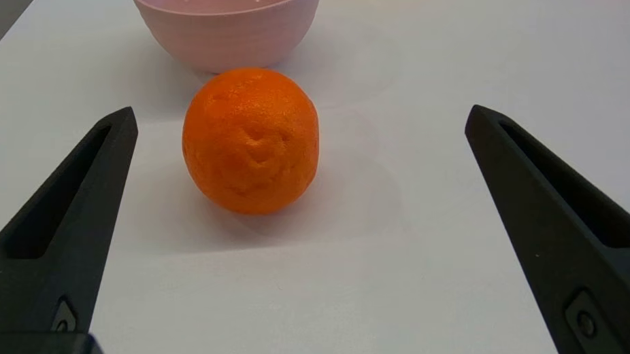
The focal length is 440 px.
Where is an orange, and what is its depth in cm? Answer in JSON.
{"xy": [250, 140], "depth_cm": 20.8}
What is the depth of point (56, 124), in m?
0.33
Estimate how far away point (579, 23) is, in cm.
39.5
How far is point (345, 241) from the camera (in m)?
0.24
